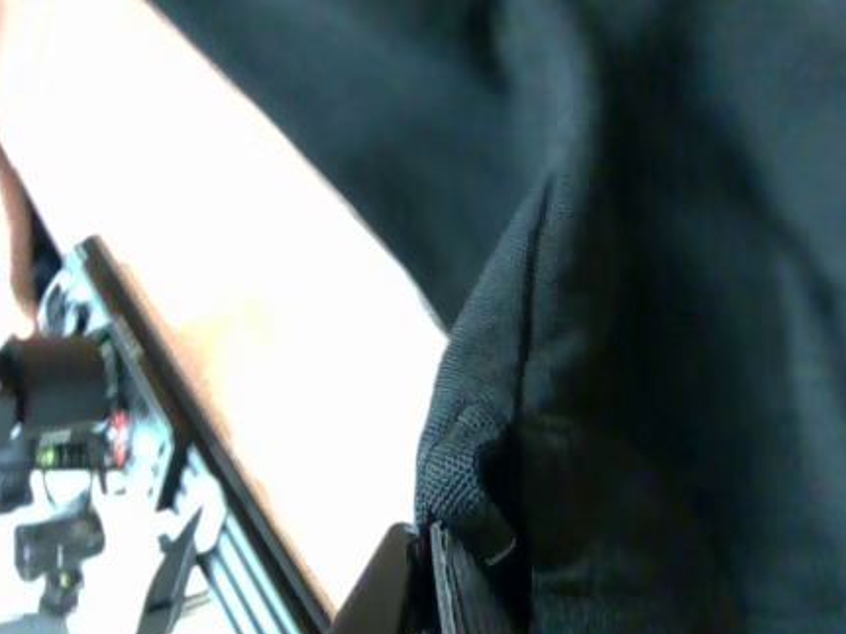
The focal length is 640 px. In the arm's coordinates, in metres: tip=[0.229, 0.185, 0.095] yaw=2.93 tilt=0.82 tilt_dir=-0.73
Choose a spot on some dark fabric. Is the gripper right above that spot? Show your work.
Dark fabric: pixel (699, 173)
Where the gripper would land: (701, 432)
Error right in the image ≈ -0.002 m
Error up in the image ≈ 0.070 m
Image right, in the arm's axes = (cos(yaw), sin(yaw)) = (cos(2.93), sin(2.93)) = (-0.978, 0.210)
Image up, in the arm's axes = (-sin(yaw), cos(yaw)) = (-0.210, -0.978)
Move = error right × image right + error up × image up = -0.002 × (-0.978, 0.210) + 0.070 × (-0.210, -0.978) = (-0.013, -0.069) m
New position = tip + move = (0.229, 0.185) + (-0.013, -0.069) = (0.216, 0.116) m
Length of the move = √((-0.013)² + (-0.069)²) = 0.070 m
Lined up (within 0.02 m)? 0.070 ≥ 0.02, so no
